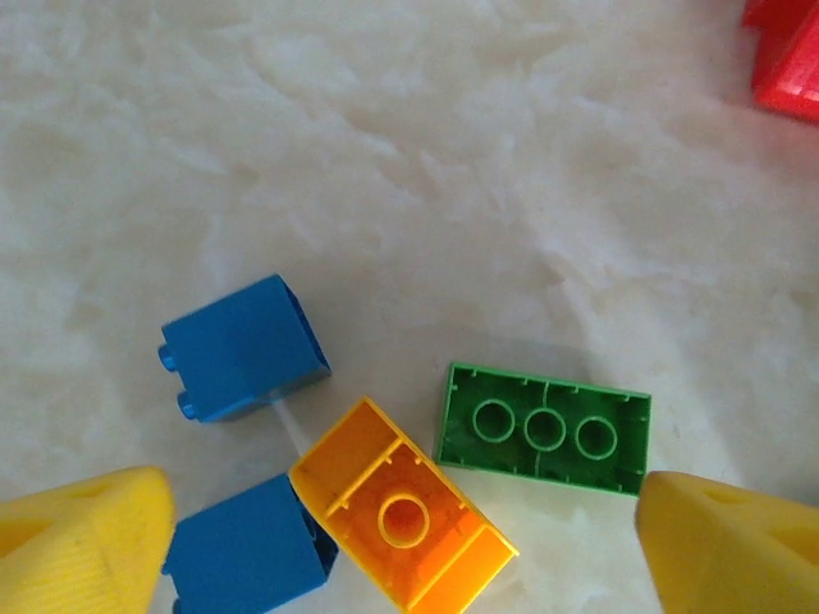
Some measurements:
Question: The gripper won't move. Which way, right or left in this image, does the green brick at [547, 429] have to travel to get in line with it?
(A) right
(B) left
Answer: B

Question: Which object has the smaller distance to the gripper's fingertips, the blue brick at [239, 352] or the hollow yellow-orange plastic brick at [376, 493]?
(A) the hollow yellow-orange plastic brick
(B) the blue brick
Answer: A

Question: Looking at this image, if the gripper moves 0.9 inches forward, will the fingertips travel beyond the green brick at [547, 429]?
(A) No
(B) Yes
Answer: A

